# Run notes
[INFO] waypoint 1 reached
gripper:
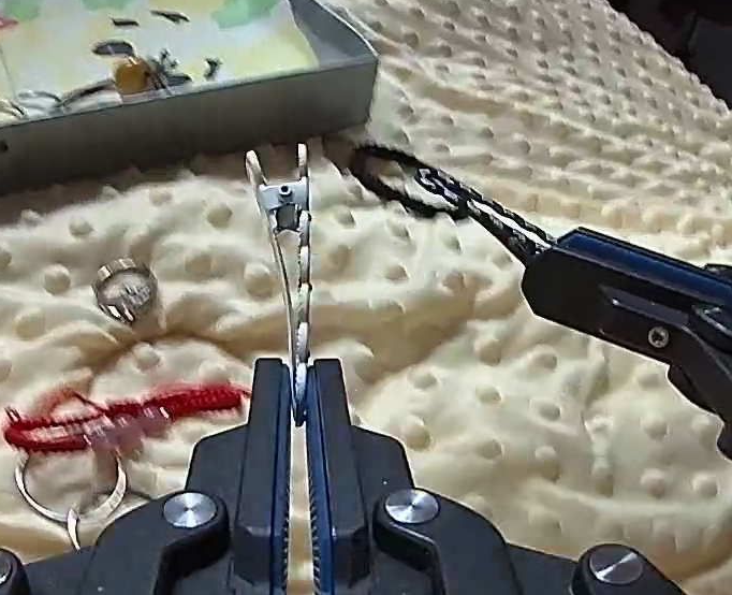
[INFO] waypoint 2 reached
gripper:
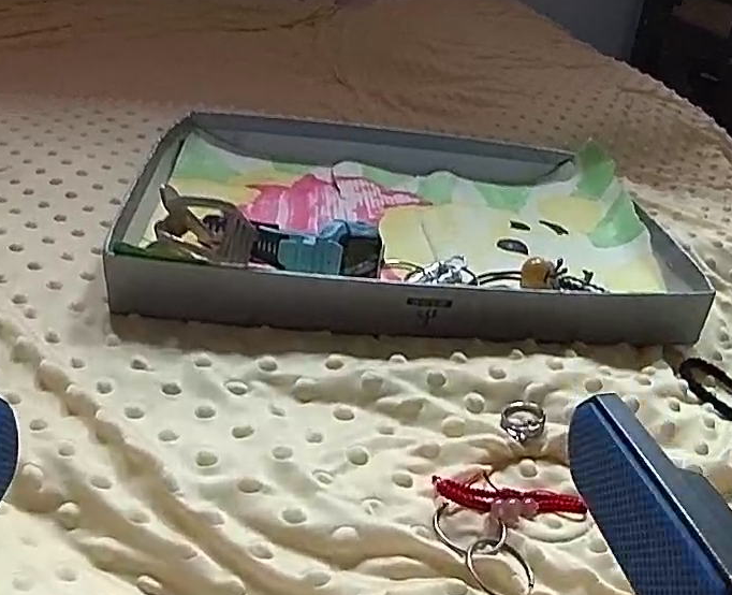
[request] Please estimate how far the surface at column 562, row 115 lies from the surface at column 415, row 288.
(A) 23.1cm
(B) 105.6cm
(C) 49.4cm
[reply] C
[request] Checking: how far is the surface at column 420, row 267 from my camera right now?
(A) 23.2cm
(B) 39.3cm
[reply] B
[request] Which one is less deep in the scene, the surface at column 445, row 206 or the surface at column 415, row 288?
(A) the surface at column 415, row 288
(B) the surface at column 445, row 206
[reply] A
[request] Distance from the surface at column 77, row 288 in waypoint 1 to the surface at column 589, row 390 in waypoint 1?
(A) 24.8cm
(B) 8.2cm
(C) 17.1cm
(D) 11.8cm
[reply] C
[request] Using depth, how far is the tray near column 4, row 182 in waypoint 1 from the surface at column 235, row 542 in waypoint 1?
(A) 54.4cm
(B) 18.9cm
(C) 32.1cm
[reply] B
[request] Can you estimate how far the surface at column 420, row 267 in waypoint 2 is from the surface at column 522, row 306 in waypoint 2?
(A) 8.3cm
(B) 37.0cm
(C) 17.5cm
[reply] A
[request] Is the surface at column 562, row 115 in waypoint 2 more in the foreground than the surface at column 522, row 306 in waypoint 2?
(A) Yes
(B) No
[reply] B
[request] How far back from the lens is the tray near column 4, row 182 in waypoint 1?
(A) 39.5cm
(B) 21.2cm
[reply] B
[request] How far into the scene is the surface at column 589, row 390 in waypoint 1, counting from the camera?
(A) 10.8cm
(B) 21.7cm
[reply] B
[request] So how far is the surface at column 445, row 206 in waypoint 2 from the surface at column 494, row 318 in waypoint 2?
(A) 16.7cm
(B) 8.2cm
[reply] A
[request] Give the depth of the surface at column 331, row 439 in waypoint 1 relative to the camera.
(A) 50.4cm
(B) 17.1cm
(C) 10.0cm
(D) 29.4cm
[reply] C
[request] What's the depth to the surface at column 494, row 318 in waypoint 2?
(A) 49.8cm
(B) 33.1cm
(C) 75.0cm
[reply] B
